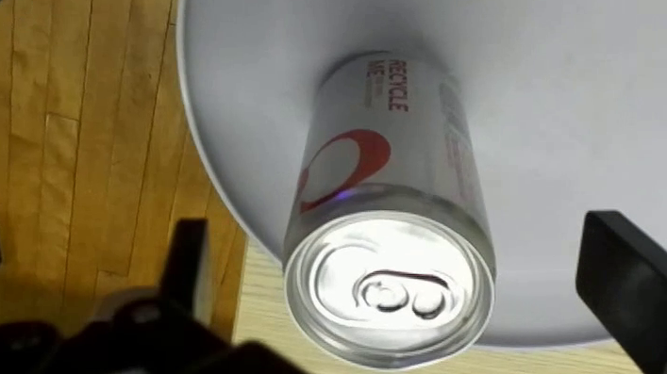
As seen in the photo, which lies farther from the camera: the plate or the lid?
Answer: plate
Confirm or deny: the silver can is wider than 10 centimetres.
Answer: no
